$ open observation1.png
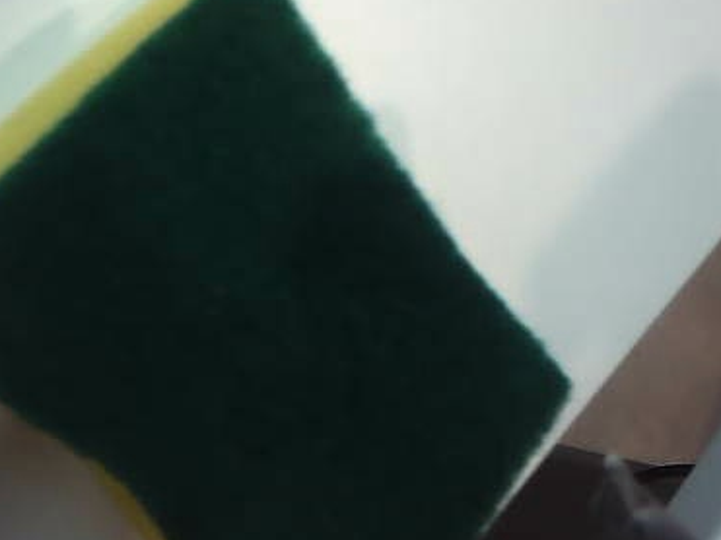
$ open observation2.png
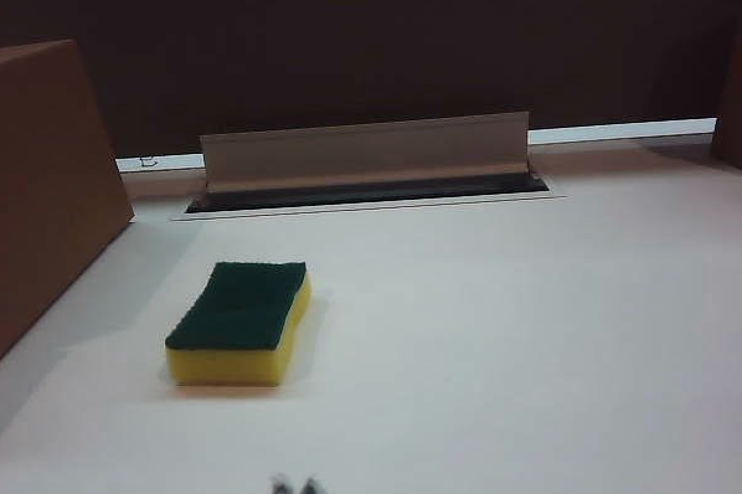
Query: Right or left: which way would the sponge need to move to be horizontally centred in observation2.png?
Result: right
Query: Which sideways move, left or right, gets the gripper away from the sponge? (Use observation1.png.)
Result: right
